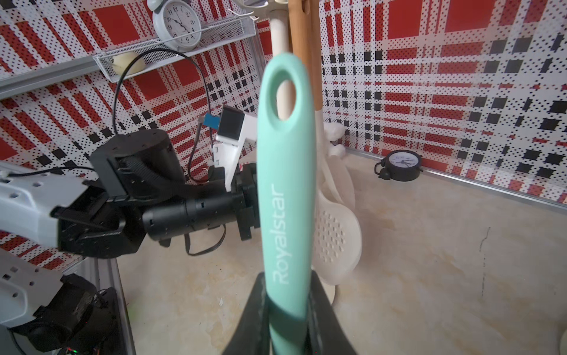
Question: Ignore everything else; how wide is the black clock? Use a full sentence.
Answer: The span of the black clock from edge to edge is 12.0 cm.

